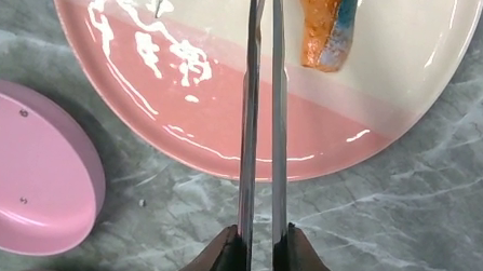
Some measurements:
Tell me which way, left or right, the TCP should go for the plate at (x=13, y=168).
Left
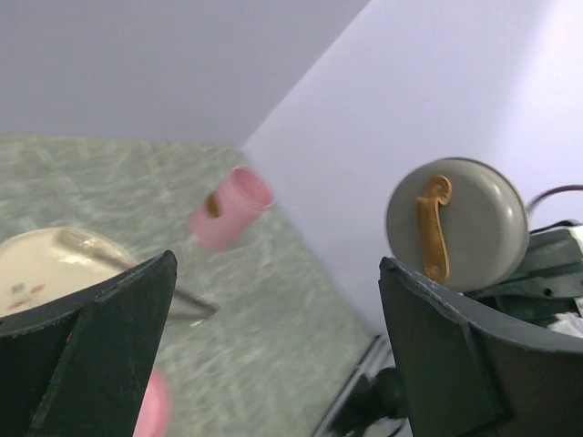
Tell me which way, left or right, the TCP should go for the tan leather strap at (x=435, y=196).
Right
